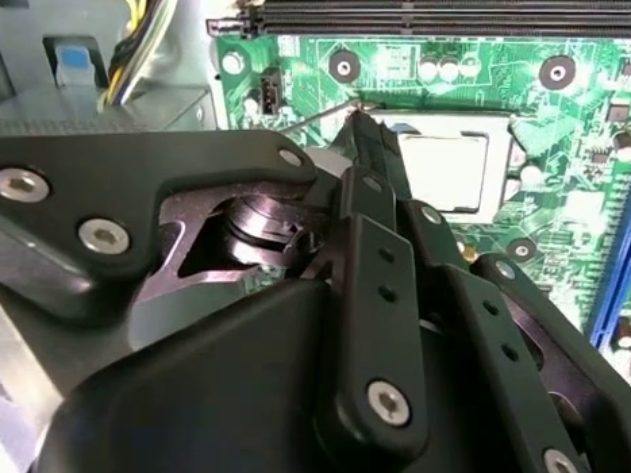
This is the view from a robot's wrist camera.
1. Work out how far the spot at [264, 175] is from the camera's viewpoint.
It's roughly 11.1 cm from the lens.
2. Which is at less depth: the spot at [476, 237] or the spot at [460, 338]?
The spot at [460, 338] is nearer.
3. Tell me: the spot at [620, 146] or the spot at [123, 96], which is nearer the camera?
It looks like the spot at [620, 146] is nearer.
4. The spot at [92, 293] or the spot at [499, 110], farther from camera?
The spot at [499, 110], I'd say.
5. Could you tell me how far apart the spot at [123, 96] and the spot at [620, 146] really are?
~18.7 cm
